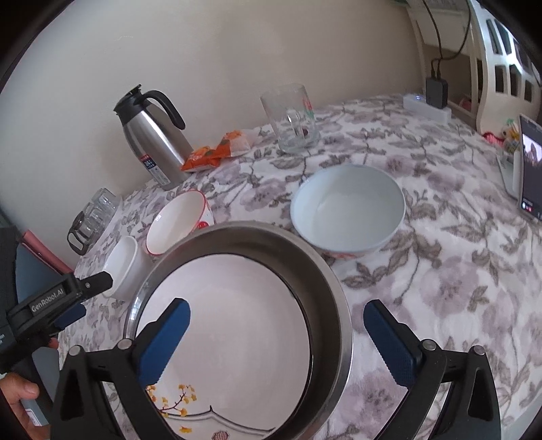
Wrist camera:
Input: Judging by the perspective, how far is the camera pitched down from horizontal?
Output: 45 degrees
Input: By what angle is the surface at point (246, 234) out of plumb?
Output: 49 degrees
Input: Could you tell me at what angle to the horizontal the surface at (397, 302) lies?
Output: 0 degrees
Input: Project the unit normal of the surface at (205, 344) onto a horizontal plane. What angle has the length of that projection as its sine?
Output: 6 degrees
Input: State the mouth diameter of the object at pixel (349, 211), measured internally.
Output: 11 cm
